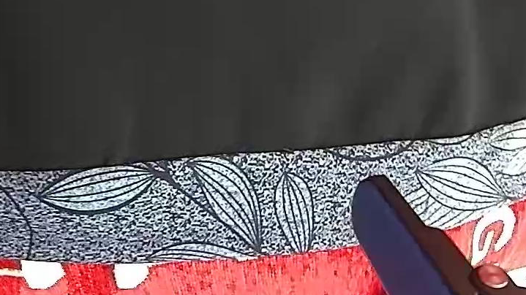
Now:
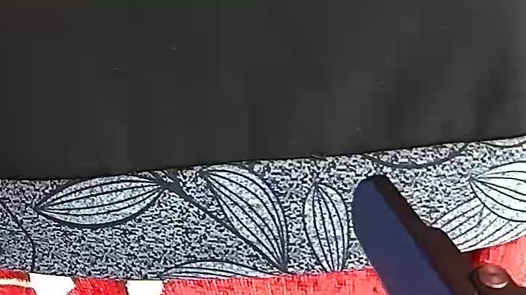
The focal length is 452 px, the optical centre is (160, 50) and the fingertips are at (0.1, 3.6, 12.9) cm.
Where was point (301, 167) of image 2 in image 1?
[273, 159]
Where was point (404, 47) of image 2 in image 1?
[363, 61]
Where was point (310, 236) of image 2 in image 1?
[280, 220]
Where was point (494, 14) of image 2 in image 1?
[439, 34]
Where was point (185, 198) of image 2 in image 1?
[173, 185]
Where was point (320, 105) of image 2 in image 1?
[291, 107]
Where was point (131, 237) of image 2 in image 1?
[124, 223]
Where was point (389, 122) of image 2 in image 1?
[352, 123]
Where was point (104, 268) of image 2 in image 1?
[97, 252]
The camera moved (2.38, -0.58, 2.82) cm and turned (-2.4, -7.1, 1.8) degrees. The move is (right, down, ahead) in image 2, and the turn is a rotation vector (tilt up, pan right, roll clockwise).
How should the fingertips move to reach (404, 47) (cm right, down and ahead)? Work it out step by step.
In image 1: (363, 61)
Lens distortion: too large to triangulate
Depth by eye ≈ 16.2 cm
Right of the camera ≈ 9.7 cm
Down from the camera ≈ -0.1 cm
From the fingertips = (right, down, depth) − fingertips = (9.7, -0.1, 16.2) − (0.1, 3.6, 12.9) = (9.6, -3.7, 3.3) cm
Between the fingers? no
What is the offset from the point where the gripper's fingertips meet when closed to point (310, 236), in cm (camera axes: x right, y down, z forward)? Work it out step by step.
In image 1: (280, 220)
Lens distortion: too large to triangulate
Depth by eye ≈ 17.4 cm
Right of the camera ≈ 6.4 cm
Down from the camera ≈ 8.0 cm
From the fingertips = (right, down, depth) − fingertips = (6.4, 8.0, 17.4) − (0.1, 3.6, 12.9) = (6.3, 4.4, 4.5) cm
Between the fingers? no
